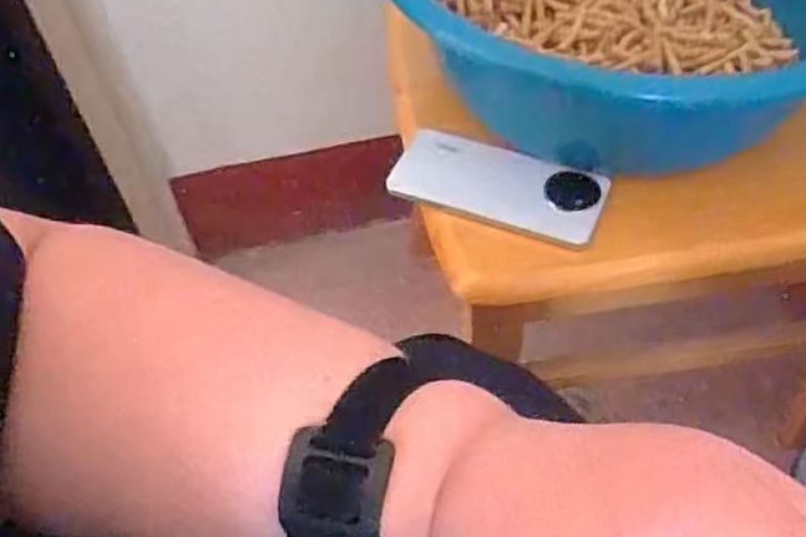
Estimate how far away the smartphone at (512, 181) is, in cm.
61.6
